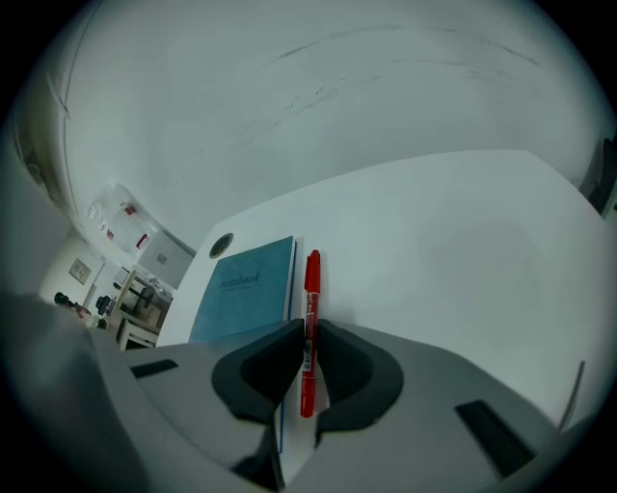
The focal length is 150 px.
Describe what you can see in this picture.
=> A gripper's dark fingers are positioned around a red pen beside a blue notebook on a white table, with a pale wall behind and some clutter off to the left.
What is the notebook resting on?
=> The white tabletop.
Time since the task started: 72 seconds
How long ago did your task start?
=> 72 seconds ago.
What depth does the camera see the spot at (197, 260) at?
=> Close to 30 cm.
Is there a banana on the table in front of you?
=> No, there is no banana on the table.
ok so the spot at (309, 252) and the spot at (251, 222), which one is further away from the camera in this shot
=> Looks like the spot at (251, 222).
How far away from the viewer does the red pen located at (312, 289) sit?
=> Approximately 13 cm.
